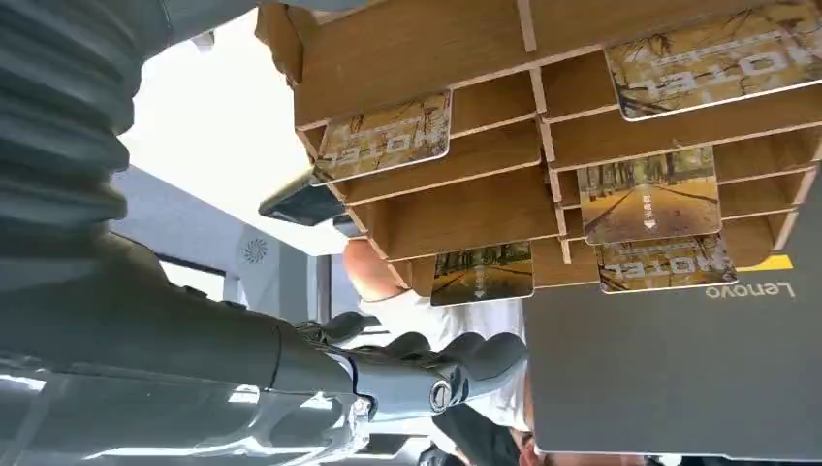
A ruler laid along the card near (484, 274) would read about 5 centimetres.
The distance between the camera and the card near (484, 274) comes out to 22 centimetres.
